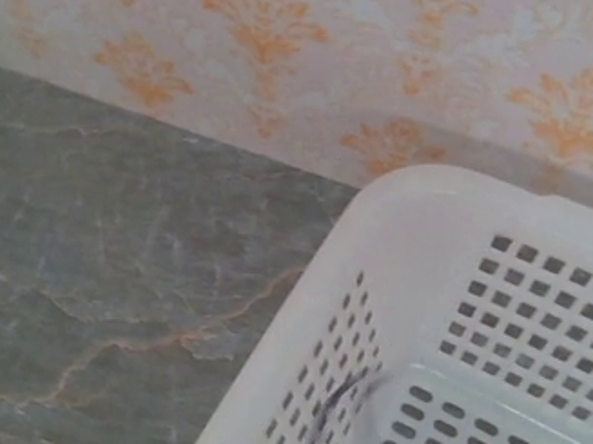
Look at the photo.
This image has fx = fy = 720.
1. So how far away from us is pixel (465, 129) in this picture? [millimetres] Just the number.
323
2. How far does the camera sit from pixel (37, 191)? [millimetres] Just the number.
382
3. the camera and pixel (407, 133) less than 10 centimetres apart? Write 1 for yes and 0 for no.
0
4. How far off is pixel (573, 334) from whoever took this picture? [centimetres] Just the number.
28.5
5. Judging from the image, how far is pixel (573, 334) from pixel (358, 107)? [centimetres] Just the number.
14.0
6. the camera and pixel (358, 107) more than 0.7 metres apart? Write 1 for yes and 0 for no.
0
